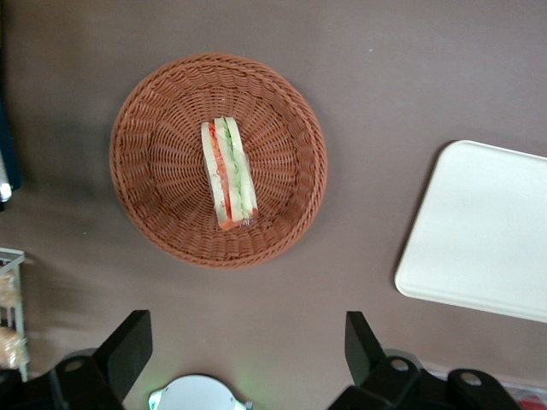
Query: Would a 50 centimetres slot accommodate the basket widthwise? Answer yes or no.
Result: yes
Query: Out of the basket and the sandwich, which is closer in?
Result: the sandwich
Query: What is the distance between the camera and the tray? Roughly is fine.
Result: approximately 52 centimetres
